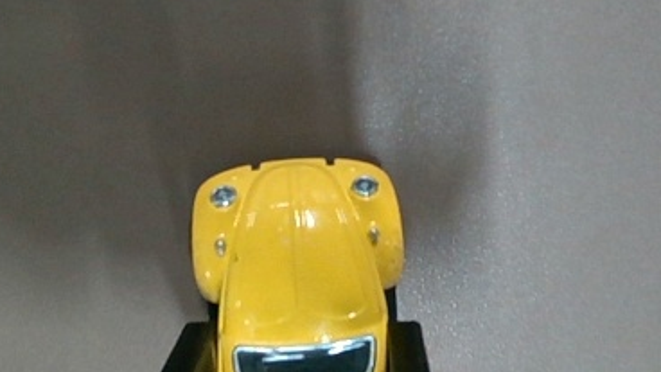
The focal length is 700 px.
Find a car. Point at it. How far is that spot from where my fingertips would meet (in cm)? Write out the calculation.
Where the fingertips would meet: at (303, 354), depth ≈ 16.4 cm
Car: at (297, 360), depth ≈ 13.0 cm
Ahead = object depth - fingertip depth = 13.0 - 16.4 = -3.4 cm
Right of the fingertips ≈ 0.1 cm
Down from the fingertips ≈ -1.1 cm
Distance = √(ahead² + right² + down²) = √((-3.4)² + 0.1² + (-1.1)²) = 3.6 cm
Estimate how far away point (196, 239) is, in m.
0.143
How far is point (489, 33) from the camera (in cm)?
16.1
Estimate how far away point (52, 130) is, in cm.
15.9
